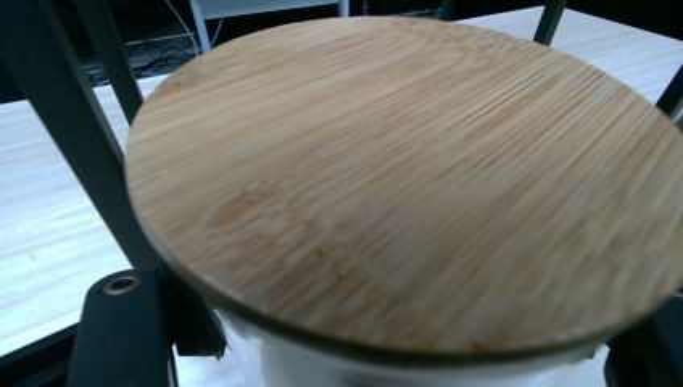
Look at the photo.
Operator: I'd like the distance from the camera to the spot at pixel column 39, row 297.
(a) 115 mm
(b) 162 mm
(c) 228 mm
Robot: (b)
Operator: Estimate the true distance between the black rack post located at column 76, row 137 and the spot at pixel column 656, row 45.
(a) 367 mm
(b) 257 mm
(c) 524 mm
(d) 748 mm
Robot: (c)
Operator: please estimate depth for the black rack post located at column 76, row 137
(a) 80 mm
(b) 120 mm
Robot: (a)
Operator: How far off is the spot at pixel column 118, row 23 from whoever took this picture?
(a) 580 mm
(b) 336 mm
(c) 1003 mm
(d) 1733 mm
Robot: (d)
